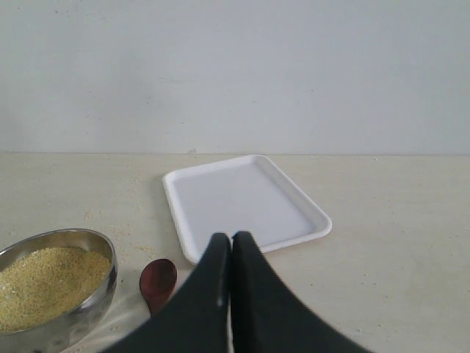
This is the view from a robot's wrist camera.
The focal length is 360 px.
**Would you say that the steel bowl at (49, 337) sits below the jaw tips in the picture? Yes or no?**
Yes.

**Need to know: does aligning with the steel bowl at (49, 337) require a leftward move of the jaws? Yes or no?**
Yes.

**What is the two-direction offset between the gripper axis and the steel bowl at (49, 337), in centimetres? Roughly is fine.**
15cm left, 17cm down.

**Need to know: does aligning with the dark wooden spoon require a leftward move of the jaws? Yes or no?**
Yes.

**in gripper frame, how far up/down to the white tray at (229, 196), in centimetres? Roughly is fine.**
18cm down.

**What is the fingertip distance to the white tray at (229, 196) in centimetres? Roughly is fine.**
45cm.

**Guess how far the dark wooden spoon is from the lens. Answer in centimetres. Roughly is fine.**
41cm.

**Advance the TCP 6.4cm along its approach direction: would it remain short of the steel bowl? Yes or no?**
Yes.

